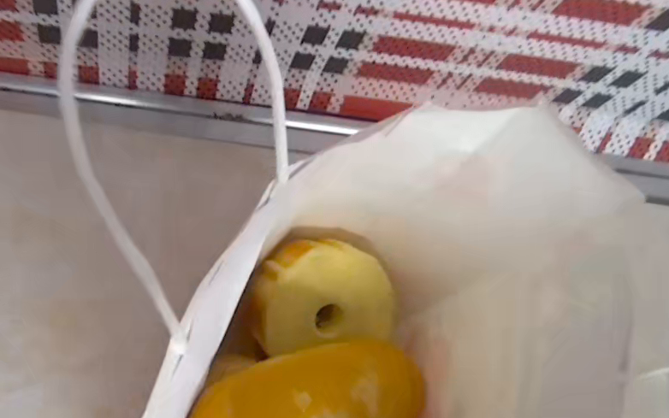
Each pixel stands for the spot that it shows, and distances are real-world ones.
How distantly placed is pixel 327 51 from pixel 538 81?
0.651 feet

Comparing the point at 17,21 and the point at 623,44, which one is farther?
the point at 623,44

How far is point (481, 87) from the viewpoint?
0.594 meters

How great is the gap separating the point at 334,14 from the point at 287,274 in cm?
22.6

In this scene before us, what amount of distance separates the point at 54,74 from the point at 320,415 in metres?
0.410

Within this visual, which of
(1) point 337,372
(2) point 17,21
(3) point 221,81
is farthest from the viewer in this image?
(3) point 221,81

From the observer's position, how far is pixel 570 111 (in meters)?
0.638

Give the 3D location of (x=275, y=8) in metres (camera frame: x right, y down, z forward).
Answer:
(-0.051, -0.144, 0.472)

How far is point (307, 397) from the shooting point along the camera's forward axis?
0.244 metres

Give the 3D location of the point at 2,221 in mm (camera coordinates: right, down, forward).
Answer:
(-263, 7, 415)

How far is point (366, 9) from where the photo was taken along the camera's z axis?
488 mm

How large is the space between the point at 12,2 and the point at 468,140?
14.21 inches

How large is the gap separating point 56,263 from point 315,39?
0.275m

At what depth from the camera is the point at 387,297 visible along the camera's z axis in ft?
1.243

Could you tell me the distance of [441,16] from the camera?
504 mm

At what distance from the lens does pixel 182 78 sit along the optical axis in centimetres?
53.0

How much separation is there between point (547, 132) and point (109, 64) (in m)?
0.380

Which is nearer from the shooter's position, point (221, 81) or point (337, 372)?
point (337, 372)

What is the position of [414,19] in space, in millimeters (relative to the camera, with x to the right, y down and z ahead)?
(55, -137, 503)

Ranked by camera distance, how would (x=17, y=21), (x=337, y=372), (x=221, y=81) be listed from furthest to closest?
(x=221, y=81)
(x=17, y=21)
(x=337, y=372)

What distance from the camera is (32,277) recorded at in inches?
16.01

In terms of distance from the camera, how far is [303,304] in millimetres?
358
